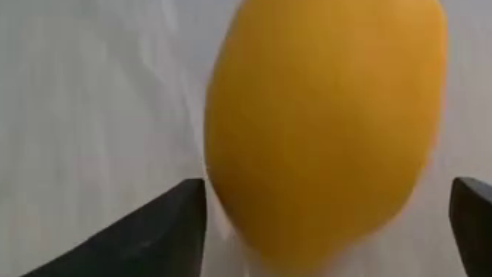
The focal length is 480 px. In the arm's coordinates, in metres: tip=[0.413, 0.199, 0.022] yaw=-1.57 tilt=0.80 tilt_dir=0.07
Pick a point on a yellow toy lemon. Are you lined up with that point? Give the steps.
Yellow toy lemon: pixel (328, 81)
Going straight down, the gripper lands at: (339, 196)
Gap right in the picture ≈ -0.001 m
Gap up in the picture ≈ 0.015 m
Picture right, in the arm's axes = (cos(yaw), sin(yaw)) = (cos(-1.57), sin(-1.57)) = (0.001, -1.000)
Picture up, in the arm's axes = (-sin(yaw), cos(yaw)) = (1.000, 0.001)
Move = gap right × picture right + gap up × picture up = -0.001 × (0.001, -1.000) + 0.015 × (1.000, 0.001) = (0.015, 0.001) m
New position = tip + move = (0.413, 0.199) + (0.015, 0.001) = (0.428, 0.200) m
Distance to move = √(0.015² + 0.001²) = 0.015 m
Lined up (within 0.02 m)? 0.015 < 0.02, so yes
